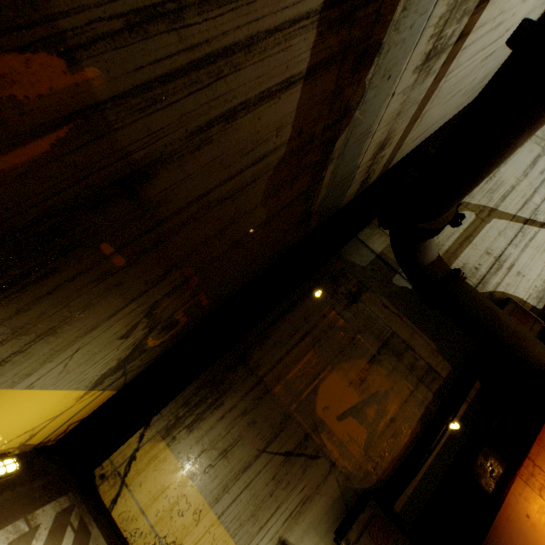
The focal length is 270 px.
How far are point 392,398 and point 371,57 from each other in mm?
3772

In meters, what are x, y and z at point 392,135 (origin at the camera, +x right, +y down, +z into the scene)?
(1.65, -1.89, 3.76)

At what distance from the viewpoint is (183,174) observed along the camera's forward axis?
154 centimetres

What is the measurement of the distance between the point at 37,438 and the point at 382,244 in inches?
199

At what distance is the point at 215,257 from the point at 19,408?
1867 millimetres

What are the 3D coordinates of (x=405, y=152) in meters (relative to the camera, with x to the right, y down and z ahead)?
(2.49, -2.23, 5.09)

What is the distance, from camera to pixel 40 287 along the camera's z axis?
55.0 inches

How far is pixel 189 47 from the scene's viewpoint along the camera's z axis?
1083 millimetres

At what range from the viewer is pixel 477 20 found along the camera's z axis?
2994mm

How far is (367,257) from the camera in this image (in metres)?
4.50

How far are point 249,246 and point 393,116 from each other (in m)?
2.35

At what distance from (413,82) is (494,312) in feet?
9.45

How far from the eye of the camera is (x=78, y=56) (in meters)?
0.87

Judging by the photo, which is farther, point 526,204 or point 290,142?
point 526,204

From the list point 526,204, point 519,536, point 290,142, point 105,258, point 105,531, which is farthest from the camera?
point 526,204

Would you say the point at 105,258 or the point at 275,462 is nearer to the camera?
the point at 105,258

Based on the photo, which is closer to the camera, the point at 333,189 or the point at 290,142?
the point at 290,142

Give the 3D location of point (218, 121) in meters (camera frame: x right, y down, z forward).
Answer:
(-0.29, -0.80, 1.45)

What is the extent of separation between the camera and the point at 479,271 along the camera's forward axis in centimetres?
454

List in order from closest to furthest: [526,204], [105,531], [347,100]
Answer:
[347,100]
[105,531]
[526,204]

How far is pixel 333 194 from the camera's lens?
3771mm

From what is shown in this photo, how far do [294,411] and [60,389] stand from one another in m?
2.53

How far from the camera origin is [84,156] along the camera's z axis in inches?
43.1
